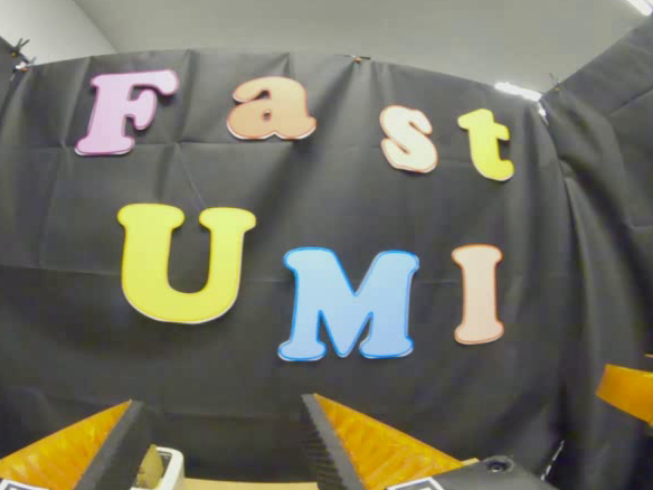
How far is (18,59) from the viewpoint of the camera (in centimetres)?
64.4

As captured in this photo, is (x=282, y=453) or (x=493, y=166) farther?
(x=493, y=166)

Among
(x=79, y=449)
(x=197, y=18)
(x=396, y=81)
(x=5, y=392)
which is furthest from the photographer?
(x=197, y=18)

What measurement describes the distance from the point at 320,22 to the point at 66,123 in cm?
218.7

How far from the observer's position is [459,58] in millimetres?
2323

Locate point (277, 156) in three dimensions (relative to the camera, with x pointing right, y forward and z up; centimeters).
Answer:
(-10.7, 81.4, 23.8)

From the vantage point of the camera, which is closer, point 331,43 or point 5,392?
point 5,392

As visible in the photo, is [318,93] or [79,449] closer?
[79,449]

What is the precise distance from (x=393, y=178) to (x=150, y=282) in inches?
24.93

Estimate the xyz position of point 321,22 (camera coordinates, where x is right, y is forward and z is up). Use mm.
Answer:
(104, 2168, 1828)

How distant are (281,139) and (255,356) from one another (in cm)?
57.4

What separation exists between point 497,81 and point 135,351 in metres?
3.18

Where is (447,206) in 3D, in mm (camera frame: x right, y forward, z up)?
(314, 870, 108)

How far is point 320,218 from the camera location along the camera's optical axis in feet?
2.65

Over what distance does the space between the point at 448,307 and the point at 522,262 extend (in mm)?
282

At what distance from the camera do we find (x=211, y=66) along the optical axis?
82.9cm

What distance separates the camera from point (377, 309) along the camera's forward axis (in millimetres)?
798

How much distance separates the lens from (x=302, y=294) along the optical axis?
768 millimetres

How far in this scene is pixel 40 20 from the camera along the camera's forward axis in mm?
1126

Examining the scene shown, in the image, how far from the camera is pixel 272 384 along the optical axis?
73.2 cm

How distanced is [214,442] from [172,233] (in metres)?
0.57

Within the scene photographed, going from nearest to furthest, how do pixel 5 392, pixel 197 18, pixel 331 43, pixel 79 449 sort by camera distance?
pixel 79 449 < pixel 5 392 < pixel 197 18 < pixel 331 43

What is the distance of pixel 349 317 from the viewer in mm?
785
